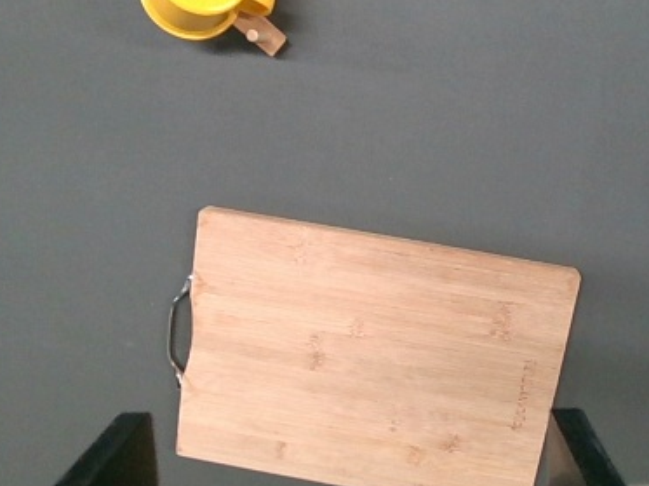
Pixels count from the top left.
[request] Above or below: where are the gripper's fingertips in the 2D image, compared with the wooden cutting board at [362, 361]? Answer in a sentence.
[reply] In the 2D image, the gripper's fingertips are below the wooden cutting board at [362, 361].
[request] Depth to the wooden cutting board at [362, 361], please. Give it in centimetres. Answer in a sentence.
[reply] In this image, the depth of the wooden cutting board is roughly 59.9 cm.
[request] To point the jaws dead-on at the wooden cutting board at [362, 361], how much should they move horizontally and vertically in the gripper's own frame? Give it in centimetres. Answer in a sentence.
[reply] Aligning the claw with the wooden cutting board at [362, 361] in the gripper's own frame takes 2.0 cm to the left and 12.0 cm down.
